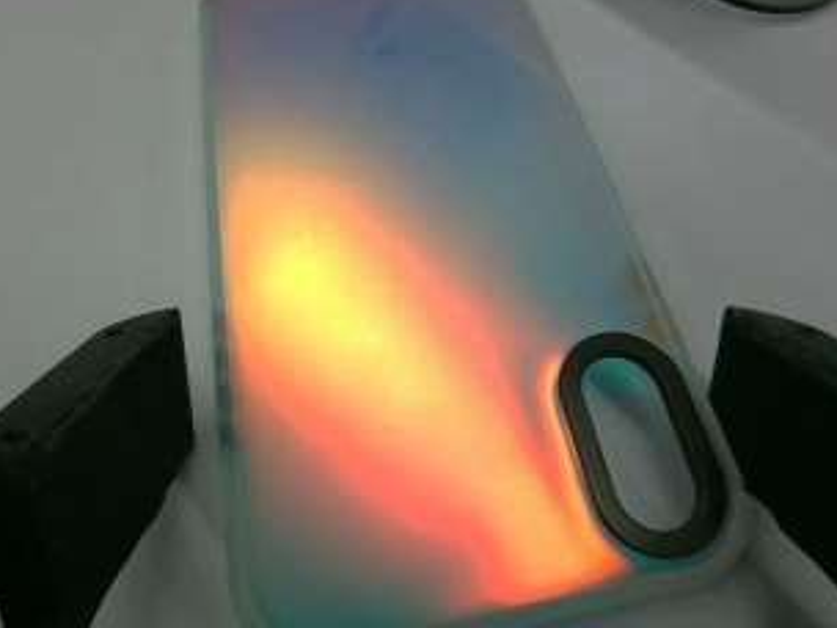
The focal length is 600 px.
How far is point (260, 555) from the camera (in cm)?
8.3
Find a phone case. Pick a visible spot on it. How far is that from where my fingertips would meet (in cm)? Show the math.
Where the fingertips would meet: at (439, 343), depth ≈ 11.2 cm
Phone case: at (480, 480), depth ≈ 9.6 cm
Ahead = object depth - fingertip depth = 9.6 - 11.2 = -1.6 cm
Right of the fingertips ≈ 0.5 cm
Down from the fingertips ≈ 2.1 cm
Straight-line distance = √(ahead² + right² + down²) = √((-1.6)² + 0.5² + 2.1²) = 2.7 cm
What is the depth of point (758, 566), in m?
0.08
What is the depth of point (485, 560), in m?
0.09
